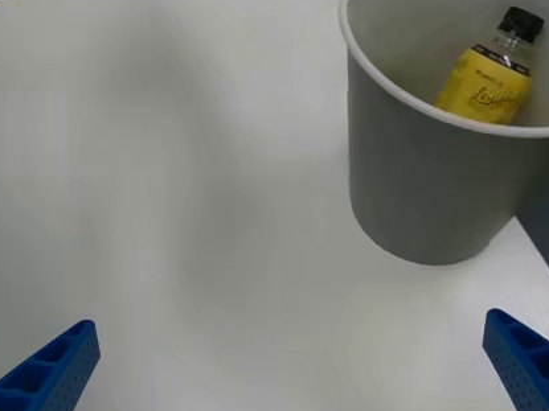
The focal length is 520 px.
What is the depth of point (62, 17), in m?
0.70
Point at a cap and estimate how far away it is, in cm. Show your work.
Location: (516, 21)
Opposite edges: (504, 16), (539, 32)
Apparent size = √((539 − 504)² + (32 − 16)²) = 38 px
Real size ≈ 3.1 cm
Distance from the camera = focal length × real size / apparent size = 520 × 3.1 / 38 = 42.4 cm
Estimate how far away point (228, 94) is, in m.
0.62
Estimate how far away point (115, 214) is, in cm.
52.9
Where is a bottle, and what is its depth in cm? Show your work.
Location: (498, 77)
Opposite edges: (466, 50), (530, 85)
Apparent size = √((530 − 466)² + (85 − 50)²) = 73 px
Real size ≈ 5.8 cm
Distance from the camera = focal length × real size / apparent size = 520 × 5.8 / 73 = 41.3 cm
